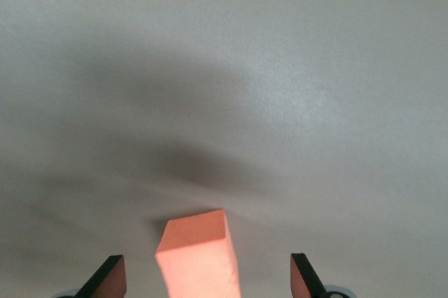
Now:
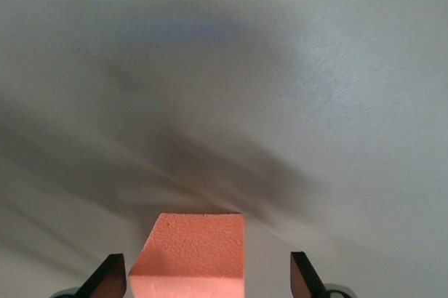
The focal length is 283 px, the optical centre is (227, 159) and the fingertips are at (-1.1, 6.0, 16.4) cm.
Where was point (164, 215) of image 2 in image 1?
[173, 218]
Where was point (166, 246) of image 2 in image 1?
[175, 237]
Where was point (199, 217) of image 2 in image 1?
[195, 217]
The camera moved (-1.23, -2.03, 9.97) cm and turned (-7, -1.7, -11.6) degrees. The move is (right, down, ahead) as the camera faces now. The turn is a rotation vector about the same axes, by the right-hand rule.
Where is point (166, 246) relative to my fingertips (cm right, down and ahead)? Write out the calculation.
In image 1: (175, 237)
Lens distortion: small
Without the rotation = (175, 237) rotated by (7, 1.7, 11.6) degrees = (174, 190)
Parallax in y = 190 − 246 = -56 px
Pixels from centre = 190 − 159 = 31 px
Depth = (focal length × move down − pixels from centre × move ahead) ÷ parallax = (283 × (-2.03) − 31 × 9.97) ÷ (-56) = (-574.49 − 309.07) ÷ (-56) = -883.56 ÷ (-56) = 15.8 cm
Right of the camera = (x − centre x) × depth ÷ focal length = (166 − 227) × 15.8 ÷ 283 = -3.4 cm
Down from the camera = (y − centre y) × depth ÷ focal length = (246 − 159) × 15.8 ÷ 283 = 4.9 cm
From the fingertips = (right, down, depth) − fingertips = (-3.4, 4.9, 15.8) − (-1.1, 6.0, 16.4) = (-2.3, -1.1, -0.6) cm
If I closed now, would that point be between the fingertips? maybe
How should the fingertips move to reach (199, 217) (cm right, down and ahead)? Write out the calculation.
In image 1: (195, 217)
Lens distortion: small
Without the rotation = (195, 217) rotated by (7, 1.7, 11.6) degrees = (197, 175)
Parallax in y = 175 − 217 = -42 px
Pixels from centre = 175 − 159 = 16 px
Depth = (focal length × move down − pixels from centre × move ahead) ÷ parallax = (283 × (-2.03) − 16 × 9.97) ÷ (-42) = (-574.49 − 159.52) ÷ (-42) = -734.01 ÷ (-42) = 17.5 cm
Right of the camera = (x − centre x) × depth ÷ focal length = (199 − 227) × 17.5 ÷ 283 = -1.7 cm
Down from the camera = (y − centre y) × depth ÷ focal length = (217 − 159) × 17.5 ÷ 283 = 3.6 cm
From the fingertips = (right, down, depth) − fingertips = (-1.7, 3.6, 17.5) − (-1.1, 6.0, 16.4) = (-0.6, -2.4, 1.1) cm
If I closed now, would that point be between the fingertips? no
